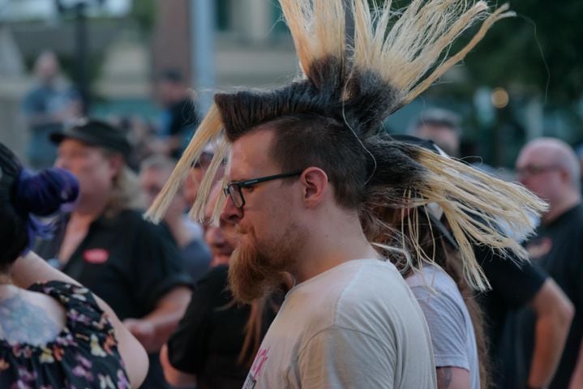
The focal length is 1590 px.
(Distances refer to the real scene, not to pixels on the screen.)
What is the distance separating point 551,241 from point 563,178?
2.76 ft

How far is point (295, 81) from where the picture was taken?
401 cm

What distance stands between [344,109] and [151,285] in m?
3.79

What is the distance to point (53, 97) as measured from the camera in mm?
19459

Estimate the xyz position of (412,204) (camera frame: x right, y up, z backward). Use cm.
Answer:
(31, -3, -409)

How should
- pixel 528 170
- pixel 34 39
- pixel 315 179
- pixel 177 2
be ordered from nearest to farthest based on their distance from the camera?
pixel 315 179 < pixel 528 170 < pixel 34 39 < pixel 177 2

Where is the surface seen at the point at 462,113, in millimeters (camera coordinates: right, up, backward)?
(3621, 1708, -33592)

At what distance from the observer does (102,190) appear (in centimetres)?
823

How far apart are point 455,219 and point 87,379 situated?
1.02 metres

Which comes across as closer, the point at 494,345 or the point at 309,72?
the point at 309,72

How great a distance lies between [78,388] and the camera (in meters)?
3.97

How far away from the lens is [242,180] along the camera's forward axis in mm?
3776

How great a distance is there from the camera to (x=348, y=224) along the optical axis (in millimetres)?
3735

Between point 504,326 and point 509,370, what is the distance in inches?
24.6

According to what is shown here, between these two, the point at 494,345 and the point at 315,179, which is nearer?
the point at 315,179

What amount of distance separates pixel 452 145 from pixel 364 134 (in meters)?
8.68

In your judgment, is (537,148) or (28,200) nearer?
(28,200)

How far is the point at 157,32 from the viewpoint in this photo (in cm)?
4032

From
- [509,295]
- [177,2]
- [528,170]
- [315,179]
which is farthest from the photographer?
[177,2]

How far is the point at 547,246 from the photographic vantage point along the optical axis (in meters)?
8.81

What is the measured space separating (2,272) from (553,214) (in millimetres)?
5359

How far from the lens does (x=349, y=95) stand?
3948 mm

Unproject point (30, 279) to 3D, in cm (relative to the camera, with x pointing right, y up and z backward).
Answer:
(-75, -24, -454)
